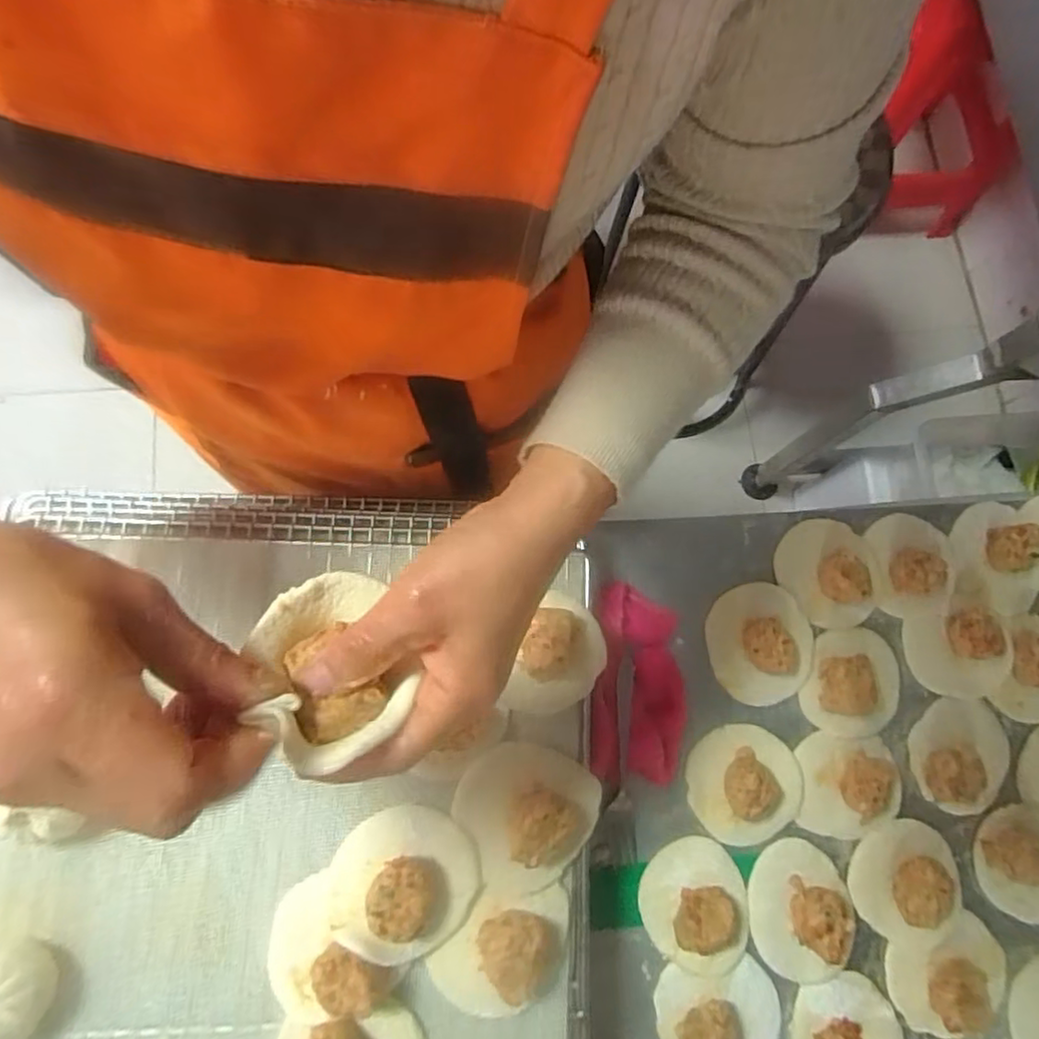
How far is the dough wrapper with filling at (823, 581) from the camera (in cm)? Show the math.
Edges: (825, 518), (826, 629)
True size ≈ 9.2 cm
Size in the image = √((826 - 825)² + (629 - 518)²) = 111 px
Focal length ≈ 650 px
Distance = focal length × true size / size in the image = 650 × 9.2 / 111 = 53.9 cm
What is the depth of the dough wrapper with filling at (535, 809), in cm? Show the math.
Edges: (524, 741), (524, 894)
True size ≈ 9.7 cm
Size in the image = 894 - 741 = 153 px
Distance = focal length × true size / size in the image = 650 × 9.7 / 153 = 41.2 cm
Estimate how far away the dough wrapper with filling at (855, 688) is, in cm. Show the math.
Edges: (851, 628), (852, 737)
True size ≈ 8.8 cm
Size in the image = √((852 - 851)² + (737 - 628)²) = 109 px
Distance = focal length × true size / size in the image = 650 × 8.8 / 109 = 52.5 cm
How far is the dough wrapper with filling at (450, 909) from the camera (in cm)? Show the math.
Edges: (402, 804), (402, 965)
True size ≈ 9.7 cm
Size in the image = 965 - 804 = 161 px
Distance = focal length × true size / size in the image = 650 × 9.7 / 161 = 39.2 cm
